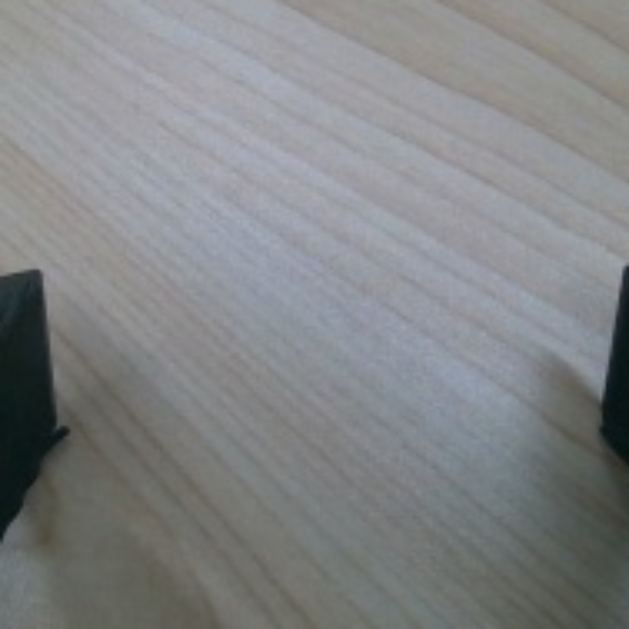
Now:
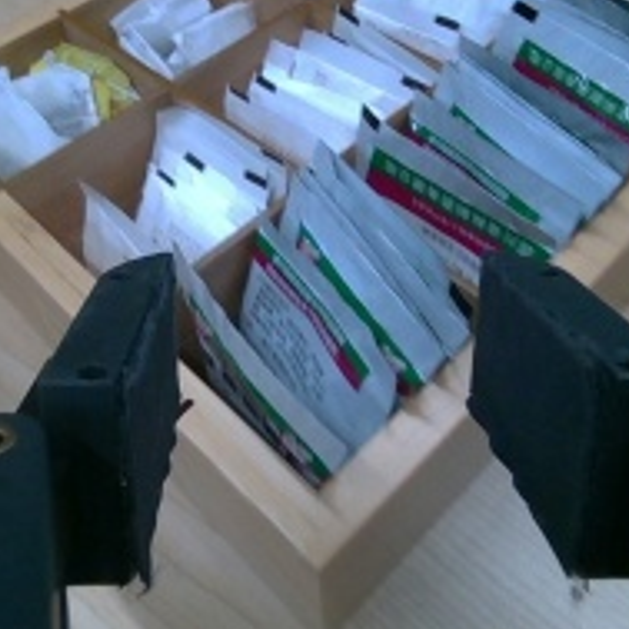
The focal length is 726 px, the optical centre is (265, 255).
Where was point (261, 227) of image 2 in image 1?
out of view
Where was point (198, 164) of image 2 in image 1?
out of view
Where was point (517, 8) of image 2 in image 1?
out of view
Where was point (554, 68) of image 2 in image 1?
out of view
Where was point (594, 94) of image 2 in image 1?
out of view
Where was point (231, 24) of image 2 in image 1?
out of view
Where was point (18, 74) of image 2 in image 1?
out of view
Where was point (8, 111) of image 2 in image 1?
out of view
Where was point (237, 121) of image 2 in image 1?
out of view
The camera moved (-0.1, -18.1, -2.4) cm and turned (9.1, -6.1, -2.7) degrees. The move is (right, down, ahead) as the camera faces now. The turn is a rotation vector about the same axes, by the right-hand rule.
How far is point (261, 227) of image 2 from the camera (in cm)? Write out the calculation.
Same point in image 1: out of view, so can't triangulate
Depth ≈ 20.7 cm
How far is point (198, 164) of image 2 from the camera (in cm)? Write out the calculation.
Same point in image 1: out of view, so can't triangulate
Depth ≈ 24.6 cm
